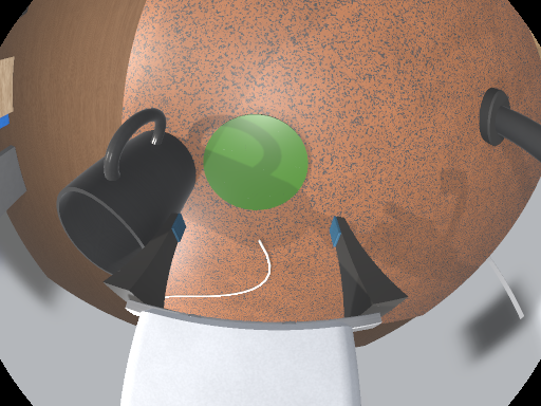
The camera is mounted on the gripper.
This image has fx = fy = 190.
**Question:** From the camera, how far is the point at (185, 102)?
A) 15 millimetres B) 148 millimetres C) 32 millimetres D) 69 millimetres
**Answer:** B

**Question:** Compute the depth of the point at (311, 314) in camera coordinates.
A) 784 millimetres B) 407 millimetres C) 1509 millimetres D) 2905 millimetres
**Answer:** B

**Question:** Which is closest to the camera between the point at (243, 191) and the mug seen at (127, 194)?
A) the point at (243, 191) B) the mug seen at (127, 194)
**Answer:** B

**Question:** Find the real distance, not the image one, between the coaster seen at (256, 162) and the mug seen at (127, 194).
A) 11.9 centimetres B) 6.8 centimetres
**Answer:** A

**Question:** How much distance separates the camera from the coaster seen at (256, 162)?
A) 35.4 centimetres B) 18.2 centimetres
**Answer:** B

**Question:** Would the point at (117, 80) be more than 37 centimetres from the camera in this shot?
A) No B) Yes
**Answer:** B

